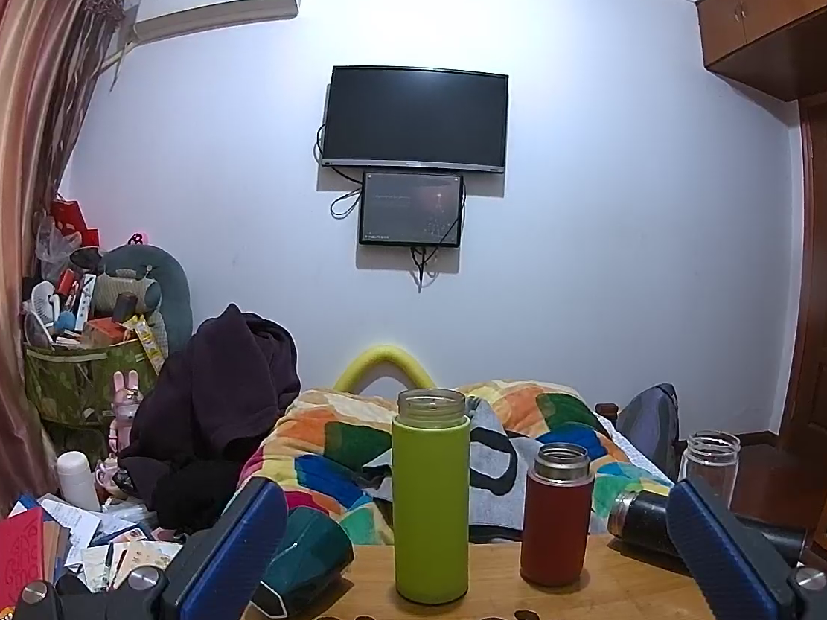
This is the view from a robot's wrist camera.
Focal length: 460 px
Q: Between the black cup located at x=642, y=522 and the dark green cup located at x=304, y=559, which has the larger pixel column number, counting from the image's left edge: the dark green cup located at x=304, y=559 or the black cup located at x=642, y=522?
A: The black cup
Q: To stop the dark green cup located at x=304, y=559 from being pushed sideways into the shorter red cup located at x=557, y=518, which side of the dark green cup located at x=304, y=559 should a stopper go on, left or right, as the camera sees it?
A: Right
Q: Which way do you tap the black cup located at x=642, y=522, right or left in this view, to open the gap between it and the tall green cup located at x=430, y=503?
A: Right
Q: From the camera's view, the tall green cup located at x=430, y=503 is on which side of the shorter red cup located at x=557, y=518: left or right?
A: Left
